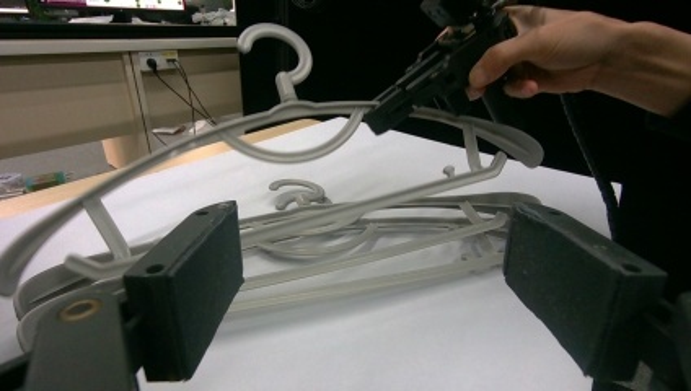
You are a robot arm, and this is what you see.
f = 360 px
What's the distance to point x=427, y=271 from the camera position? 31.6 centimetres.
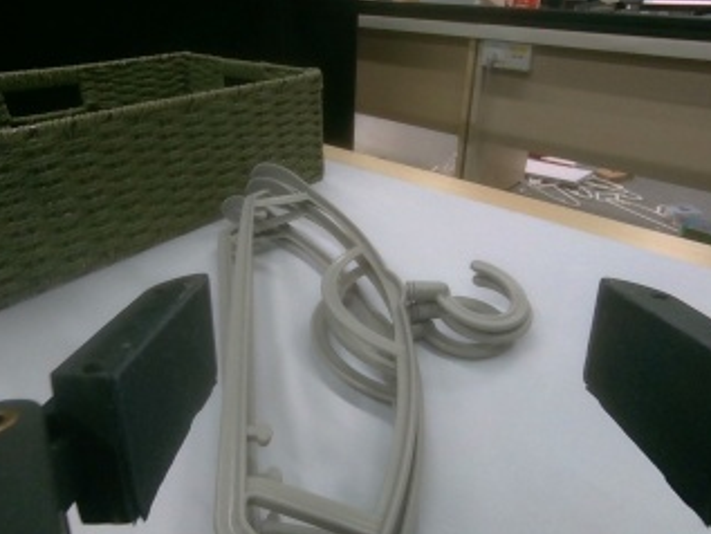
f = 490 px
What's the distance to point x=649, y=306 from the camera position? 8.5 centimetres.
